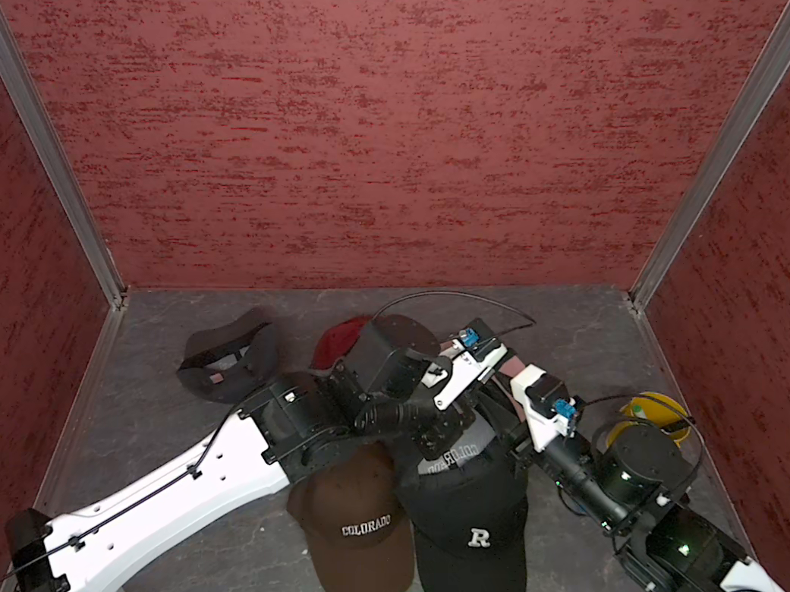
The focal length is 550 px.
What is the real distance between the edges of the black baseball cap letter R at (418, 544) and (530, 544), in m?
0.181
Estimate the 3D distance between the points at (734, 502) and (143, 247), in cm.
124.2
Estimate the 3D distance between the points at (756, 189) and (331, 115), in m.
0.729
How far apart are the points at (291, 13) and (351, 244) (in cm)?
45.7
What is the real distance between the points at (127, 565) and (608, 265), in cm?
112.3
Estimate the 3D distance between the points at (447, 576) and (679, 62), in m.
0.893
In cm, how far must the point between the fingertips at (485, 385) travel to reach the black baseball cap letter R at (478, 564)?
34.7
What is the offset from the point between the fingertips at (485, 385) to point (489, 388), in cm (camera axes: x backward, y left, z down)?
2.5, 0.2, 0.3
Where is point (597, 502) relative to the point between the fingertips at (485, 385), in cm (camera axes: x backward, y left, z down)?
11.1, -8.6, 10.9
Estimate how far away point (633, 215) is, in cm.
110.8
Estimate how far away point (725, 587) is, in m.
0.482
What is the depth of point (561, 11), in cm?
81.4
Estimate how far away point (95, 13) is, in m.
0.825
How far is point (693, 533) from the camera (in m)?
0.514
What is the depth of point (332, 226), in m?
1.122
